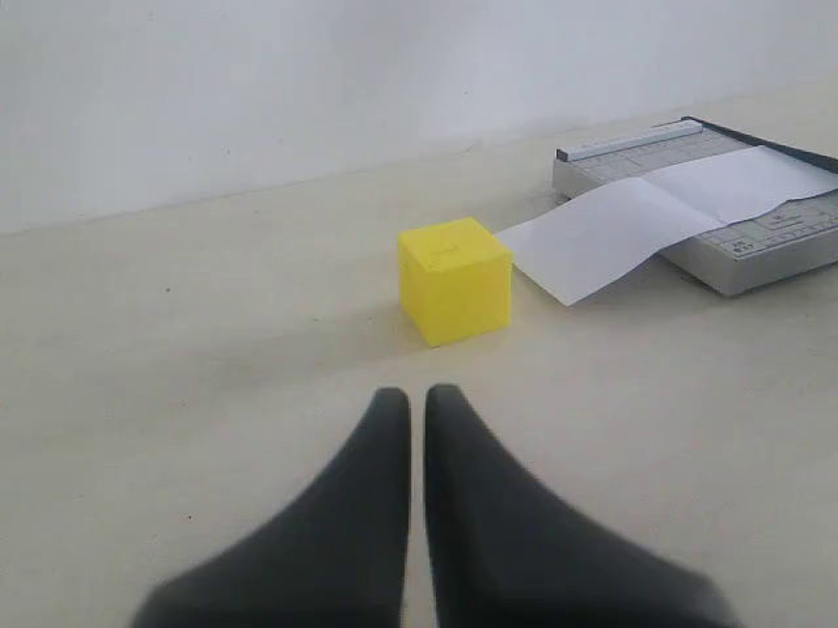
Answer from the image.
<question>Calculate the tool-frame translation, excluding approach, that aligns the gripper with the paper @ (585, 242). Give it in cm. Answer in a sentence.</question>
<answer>The in-plane displacement from the gripper axis to the paper @ (585, 242) amounts to 14.0 centimetres to the right and 6.8 centimetres down.</answer>
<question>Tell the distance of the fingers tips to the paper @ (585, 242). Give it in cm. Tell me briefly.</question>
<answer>Straight-line range from the fingertips to the paper @ (585, 242): 39.0 centimetres.</answer>
